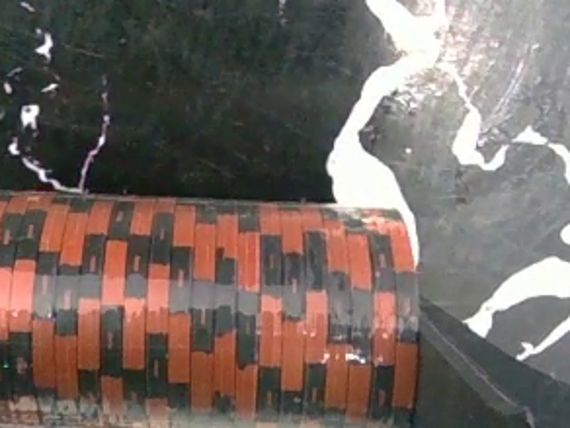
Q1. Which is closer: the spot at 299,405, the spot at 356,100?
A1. The spot at 299,405

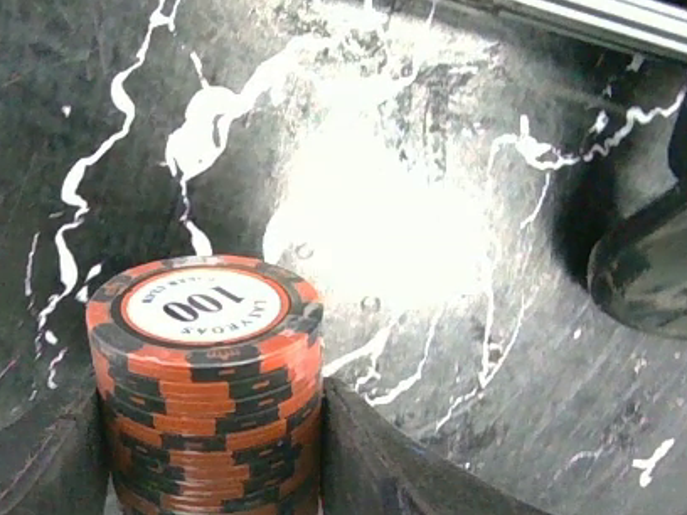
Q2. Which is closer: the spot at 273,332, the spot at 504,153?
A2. The spot at 273,332

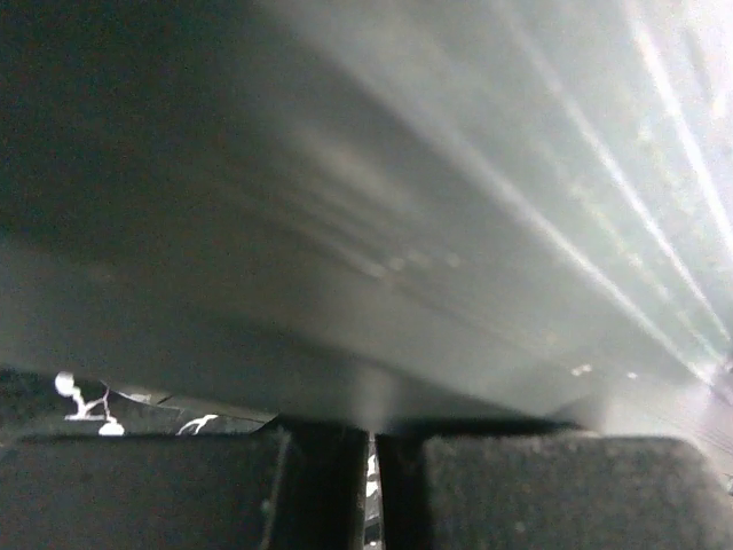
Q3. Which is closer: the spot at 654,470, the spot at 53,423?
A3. The spot at 654,470

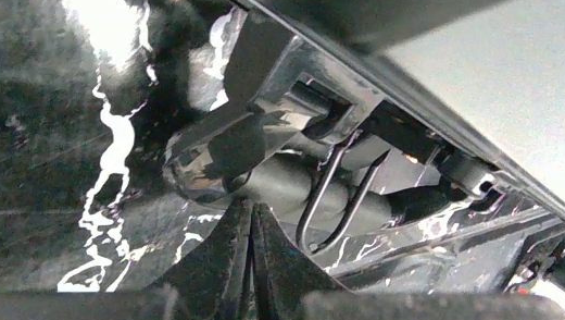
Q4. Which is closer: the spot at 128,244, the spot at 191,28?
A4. The spot at 191,28

